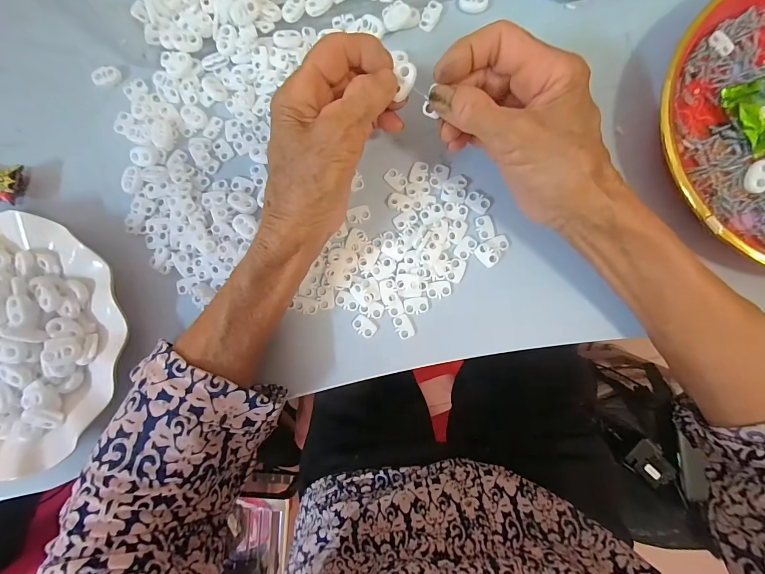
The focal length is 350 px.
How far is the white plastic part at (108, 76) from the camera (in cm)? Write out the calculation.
Opposite edges: (90, 76), (122, 76)
Actual span ≈ 2.5 cm
Apparent span = 122 − 90 = 32 px
Depth = focal length × actual span ÷ apparent span = 350 × 2.5 ÷ 32 = 27.3 cm
